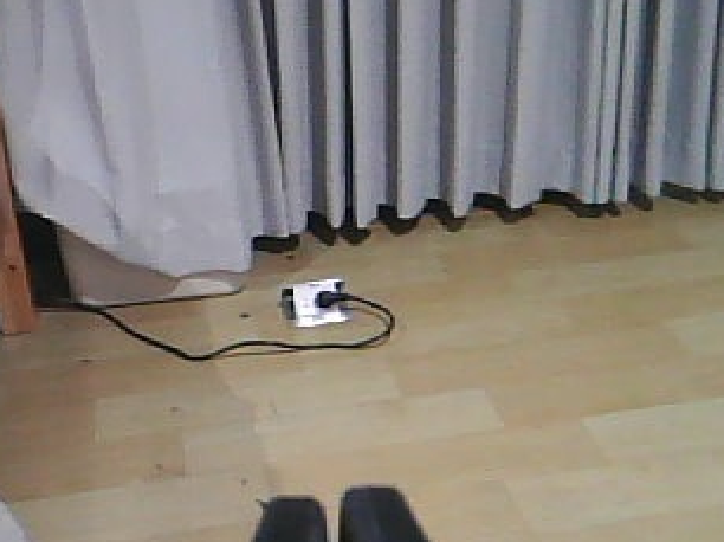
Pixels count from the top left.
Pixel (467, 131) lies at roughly 2.32 m from the camera.
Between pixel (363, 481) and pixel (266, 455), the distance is 0.16 m.
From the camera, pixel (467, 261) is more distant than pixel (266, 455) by 0.55 m.
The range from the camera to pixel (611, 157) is 2.38 m.
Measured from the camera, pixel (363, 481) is 1.66 m away.
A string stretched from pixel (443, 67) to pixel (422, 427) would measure 0.81 m.
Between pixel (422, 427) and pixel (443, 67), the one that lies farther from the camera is pixel (443, 67).
